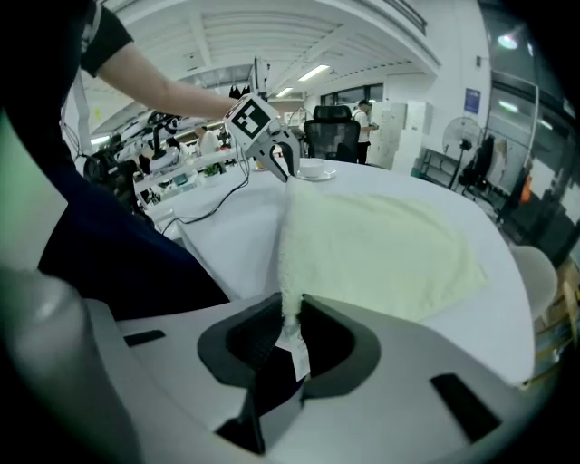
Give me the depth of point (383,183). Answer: approximately 39.0 centimetres
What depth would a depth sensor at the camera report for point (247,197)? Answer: approximately 38.9 centimetres
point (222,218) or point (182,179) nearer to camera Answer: point (222,218)
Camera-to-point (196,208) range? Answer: approximately 37.9 centimetres
